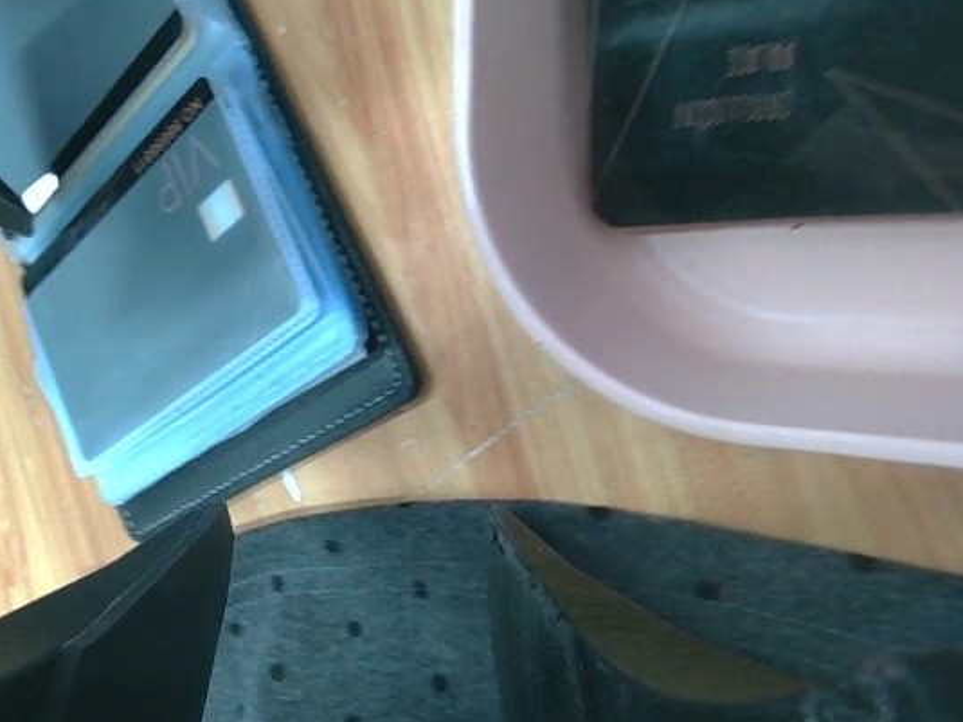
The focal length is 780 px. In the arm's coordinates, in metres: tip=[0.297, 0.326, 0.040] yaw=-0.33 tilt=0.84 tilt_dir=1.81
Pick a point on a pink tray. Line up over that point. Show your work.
Pink tray: pixel (924, 339)
Spot straight below the gripper: (397, 499)
Gap right in the image ≈ 0.087 m
Gap up in the image ≈ 0.038 m
Image right, in the arm's axes = (cos(yaw), sin(yaw)) = (cos(-0.33), sin(-0.33)) = (0.946, -0.324)
Image up, in the arm's axes = (-sin(yaw), cos(yaw)) = (0.324, 0.946)
Move = gap right × image right + gap up × image up = 0.087 × (0.946, -0.324) + 0.038 × (0.324, 0.946) = (0.095, 0.008) m
Target = tip + move = (0.297, 0.326) + (0.095, 0.008) = (0.392, 0.334) m
Distance to move = √(0.095² + 0.008²) = 0.095 m
Lined up to begin with (within 0.02 m)? 0.095 ≥ 0.02, so no
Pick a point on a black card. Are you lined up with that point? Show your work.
Black card: pixel (798, 105)
Spot straight below the gripper: (397, 499)
Gap right in the image ≈ 0.071 m
Gap up in the image ≈ 0.069 m
Image right, in the arm's axes = (cos(yaw), sin(yaw)) = (cos(-0.33), sin(-0.33)) = (0.946, -0.324)
Image up, in the arm's axes = (-sin(yaw), cos(yaw)) = (0.324, 0.946)
Move = gap right × image right + gap up × image up = 0.071 × (0.946, -0.324) + 0.069 × (0.324, 0.946) = (0.090, 0.042) m
Target = tip + move = (0.297, 0.326) + (0.090, 0.042) = (0.387, 0.368) m
Distance to move = √(0.090² + 0.042²) = 0.099 m
Lined up (within 0.02 m)? 0.099 ≥ 0.02, so no
